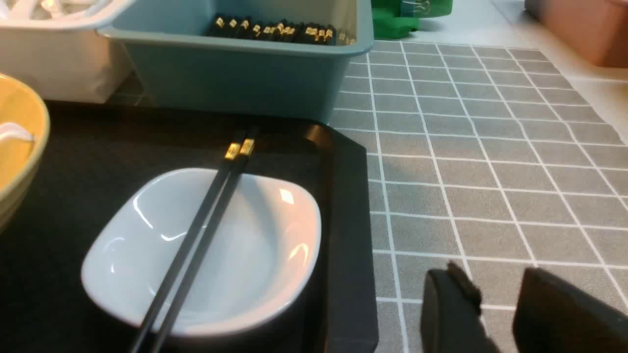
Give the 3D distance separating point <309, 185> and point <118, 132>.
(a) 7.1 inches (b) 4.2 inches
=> a
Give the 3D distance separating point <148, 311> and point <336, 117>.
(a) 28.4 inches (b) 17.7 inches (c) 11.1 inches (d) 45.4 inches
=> c
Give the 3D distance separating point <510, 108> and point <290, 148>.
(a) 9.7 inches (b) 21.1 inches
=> a
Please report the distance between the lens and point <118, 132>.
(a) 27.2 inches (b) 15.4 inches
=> b
